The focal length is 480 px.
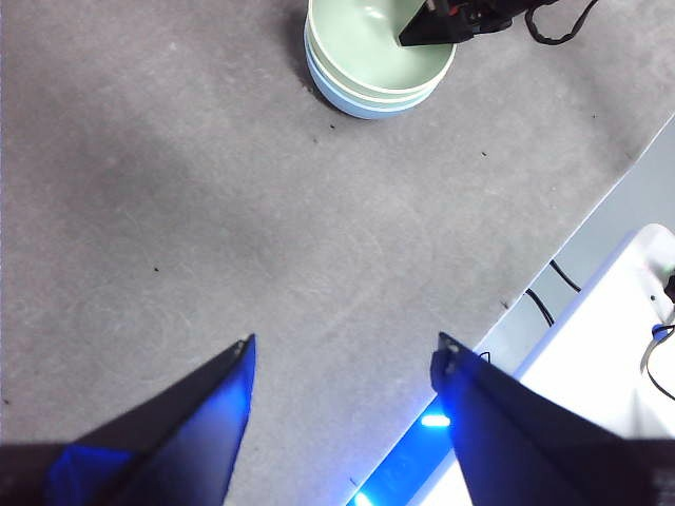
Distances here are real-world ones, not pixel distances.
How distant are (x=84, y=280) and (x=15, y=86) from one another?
189 millimetres

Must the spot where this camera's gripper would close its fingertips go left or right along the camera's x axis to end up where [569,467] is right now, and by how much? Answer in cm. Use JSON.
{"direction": "right", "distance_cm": 2.5}

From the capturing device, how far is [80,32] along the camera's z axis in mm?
449

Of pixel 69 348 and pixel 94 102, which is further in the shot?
pixel 94 102

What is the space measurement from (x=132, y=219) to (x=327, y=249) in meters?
0.173

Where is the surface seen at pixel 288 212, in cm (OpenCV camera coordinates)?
(-5.4, -3.9, 45.1)

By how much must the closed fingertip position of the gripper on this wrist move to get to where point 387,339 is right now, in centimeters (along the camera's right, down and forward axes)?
(3.9, 5.3, 31.1)

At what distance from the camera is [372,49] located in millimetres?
487

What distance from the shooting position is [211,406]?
0.085 metres

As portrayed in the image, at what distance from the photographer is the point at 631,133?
56.2 cm

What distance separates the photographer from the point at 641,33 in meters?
0.602

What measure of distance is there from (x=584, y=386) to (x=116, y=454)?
50.4 cm

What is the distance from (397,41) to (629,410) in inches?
17.14

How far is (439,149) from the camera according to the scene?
1.653 ft

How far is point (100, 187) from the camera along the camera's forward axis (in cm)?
42.0

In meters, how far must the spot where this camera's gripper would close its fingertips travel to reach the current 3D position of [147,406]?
0.062

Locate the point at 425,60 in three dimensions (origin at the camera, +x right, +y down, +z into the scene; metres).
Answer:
(0.077, -0.187, 0.464)

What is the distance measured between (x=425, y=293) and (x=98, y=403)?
0.295 m

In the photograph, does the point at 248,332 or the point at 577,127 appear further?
the point at 577,127

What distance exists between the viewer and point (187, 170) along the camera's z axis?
44.0 cm

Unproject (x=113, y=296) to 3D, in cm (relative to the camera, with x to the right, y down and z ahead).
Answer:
(-19.3, 3.6, 40.0)

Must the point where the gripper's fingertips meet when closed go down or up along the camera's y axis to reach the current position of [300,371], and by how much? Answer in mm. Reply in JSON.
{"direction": "down", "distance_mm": 76}

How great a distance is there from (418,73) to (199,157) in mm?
223

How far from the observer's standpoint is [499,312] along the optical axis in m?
0.473

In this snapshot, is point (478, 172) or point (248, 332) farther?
point (478, 172)

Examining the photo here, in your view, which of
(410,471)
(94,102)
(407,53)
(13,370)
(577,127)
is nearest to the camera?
(410,471)

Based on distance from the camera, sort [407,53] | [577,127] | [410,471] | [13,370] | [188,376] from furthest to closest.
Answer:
1. [577,127]
2. [407,53]
3. [13,370]
4. [188,376]
5. [410,471]
